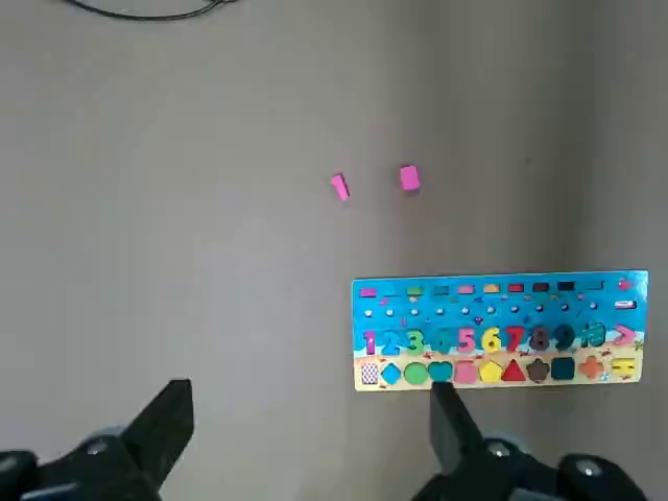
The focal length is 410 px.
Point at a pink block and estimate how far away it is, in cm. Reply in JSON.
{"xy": [409, 174], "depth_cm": 58.7}
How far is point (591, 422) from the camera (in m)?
0.647
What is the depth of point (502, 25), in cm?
56.8
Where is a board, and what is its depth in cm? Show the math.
Pixel: (525, 329)
Edge pixels: (352, 335), (645, 326)
Apparent size = sqrt((645 - 352)**2 + (335 - 326)**2) = 293 px
True size ~ 45.5 cm
Depth = focal length * true size / apparent size = 410 * 45.5 / 293 = 63.7 cm
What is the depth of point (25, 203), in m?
0.610
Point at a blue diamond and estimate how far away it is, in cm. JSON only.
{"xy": [390, 373], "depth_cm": 63.2}
